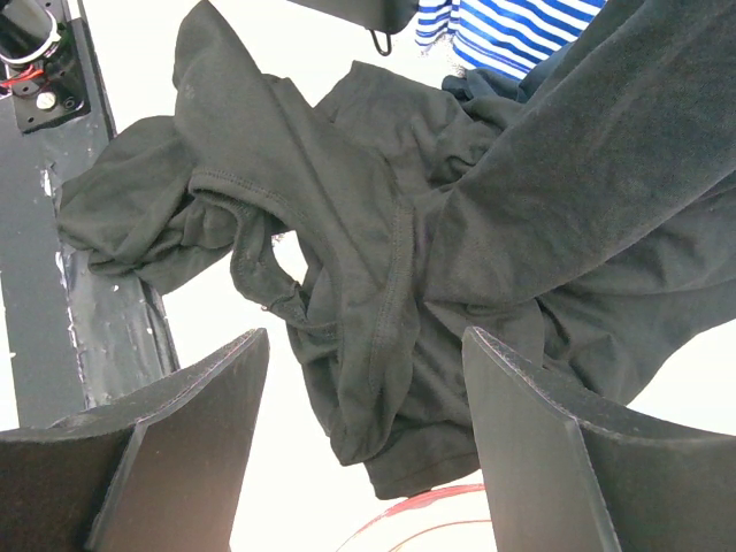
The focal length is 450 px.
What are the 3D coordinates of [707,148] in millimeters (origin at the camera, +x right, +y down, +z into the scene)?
(111, -43, 146)

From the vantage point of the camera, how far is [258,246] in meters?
0.336

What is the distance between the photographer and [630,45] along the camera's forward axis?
0.421 feet

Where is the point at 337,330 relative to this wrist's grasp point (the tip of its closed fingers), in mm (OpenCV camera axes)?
(-18, 11, 131)

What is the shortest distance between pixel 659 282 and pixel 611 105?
0.513 ft

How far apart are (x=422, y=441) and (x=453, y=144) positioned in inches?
8.03

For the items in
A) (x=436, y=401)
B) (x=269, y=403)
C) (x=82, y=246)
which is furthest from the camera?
(x=82, y=246)

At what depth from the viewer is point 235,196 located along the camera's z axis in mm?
301

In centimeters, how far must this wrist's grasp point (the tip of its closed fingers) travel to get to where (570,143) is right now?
10.3

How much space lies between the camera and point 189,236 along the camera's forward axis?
34.7cm

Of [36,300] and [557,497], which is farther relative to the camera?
[36,300]

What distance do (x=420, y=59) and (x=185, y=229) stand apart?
9.91 inches

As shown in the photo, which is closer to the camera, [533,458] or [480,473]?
[533,458]

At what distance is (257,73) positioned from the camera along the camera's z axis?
1.030 ft

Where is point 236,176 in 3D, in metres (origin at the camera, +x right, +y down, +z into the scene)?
(-0.087, -0.069, 0.298)

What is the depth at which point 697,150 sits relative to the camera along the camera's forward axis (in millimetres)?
148

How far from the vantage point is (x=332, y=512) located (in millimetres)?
305

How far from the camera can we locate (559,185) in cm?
18.0

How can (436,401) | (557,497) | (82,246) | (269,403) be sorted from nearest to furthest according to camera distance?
(557,497)
(436,401)
(269,403)
(82,246)

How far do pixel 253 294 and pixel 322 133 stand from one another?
0.403ft

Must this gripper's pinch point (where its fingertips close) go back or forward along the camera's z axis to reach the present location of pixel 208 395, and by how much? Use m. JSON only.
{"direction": "back", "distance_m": 0.054}

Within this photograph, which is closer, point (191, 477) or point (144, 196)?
point (191, 477)

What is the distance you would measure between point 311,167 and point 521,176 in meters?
0.156

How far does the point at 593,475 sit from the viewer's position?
0.205 feet

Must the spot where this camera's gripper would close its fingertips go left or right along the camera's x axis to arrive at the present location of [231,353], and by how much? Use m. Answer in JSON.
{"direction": "left", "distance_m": 0.034}

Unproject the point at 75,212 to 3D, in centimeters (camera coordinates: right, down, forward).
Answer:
(-23.8, -5.6, 36.3)

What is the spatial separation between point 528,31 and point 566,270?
0.650 ft
